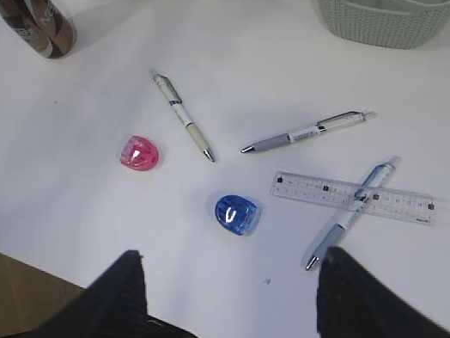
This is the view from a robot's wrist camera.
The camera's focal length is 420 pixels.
Q1. After a horizontal flip of this photo, the gripper would be on which side of the beige pen located at x=168, y=91: left or right?
(1) right (2) left
A1. 2

Q2. Sweeping your eyes across the image from left to right, which do you reach first, the beige pen located at x=168, y=91 or the grey pen located at x=349, y=119?
(1) the beige pen (2) the grey pen
A2. 1

